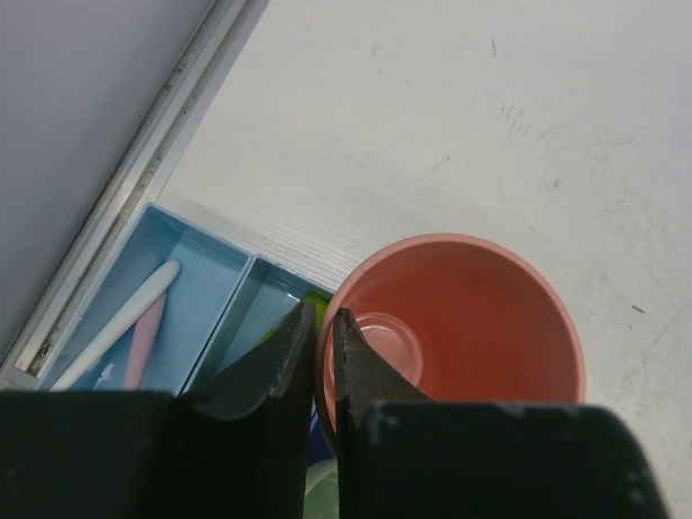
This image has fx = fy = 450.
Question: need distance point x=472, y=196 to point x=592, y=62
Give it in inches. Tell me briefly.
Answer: In the real scene, point x=472, y=196 and point x=592, y=62 are separated by 7.0 inches, point to point.

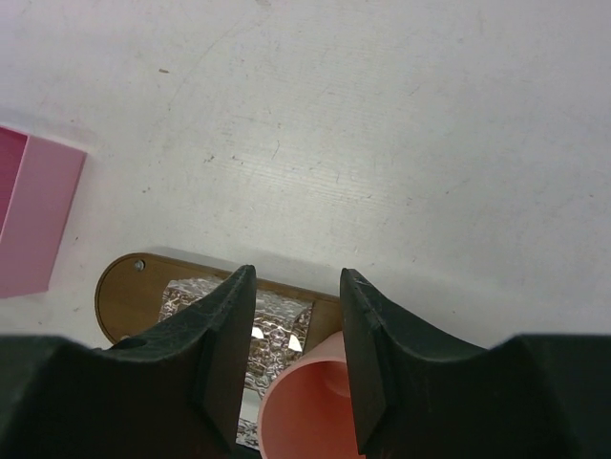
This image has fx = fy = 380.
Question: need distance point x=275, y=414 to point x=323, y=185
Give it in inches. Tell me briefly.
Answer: In the real scene, point x=275, y=414 and point x=323, y=185 are separated by 8.4 inches, point to point.

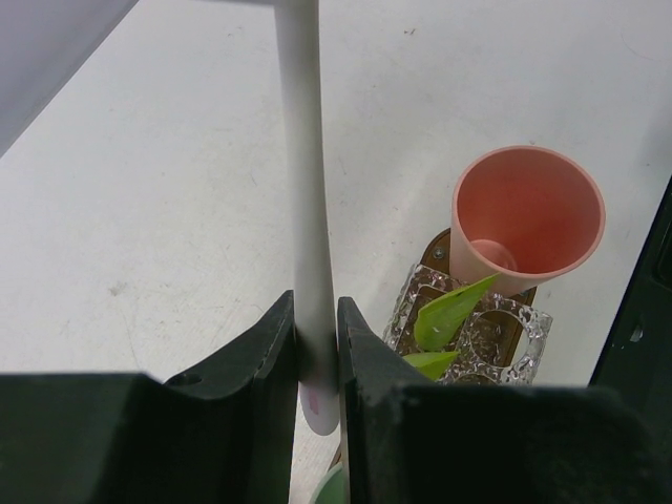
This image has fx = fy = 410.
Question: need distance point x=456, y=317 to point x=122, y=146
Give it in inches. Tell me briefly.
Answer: In the real scene, point x=456, y=317 and point x=122, y=146 are separated by 17.8 inches, point to point.

